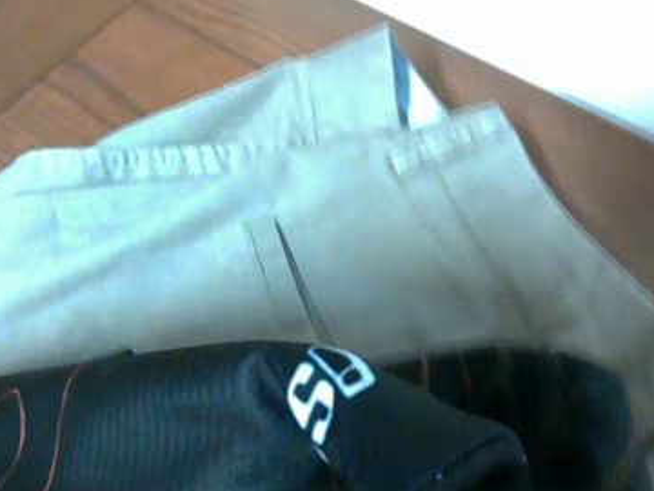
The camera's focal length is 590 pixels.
> Measure how far the point at (x=146, y=26) and the point at (x=135, y=200) are from each other. Answer in centimeters. Reply in plain English.
approx 18.7 centimeters
> How far are the point at (x=266, y=10) and the point at (x=404, y=302) from each other? Answer in centimeters. Reply in plain English.
approx 23.9 centimeters
> Which is further off, the point at (x=146, y=26) or the point at (x=404, y=302)? Reply in plain English.
The point at (x=146, y=26) is farther.
> Can you tell how far the point at (x=266, y=10) is from the camera? Answer in centimeters. Reply in plain English.
Roughly 37.6 centimeters.
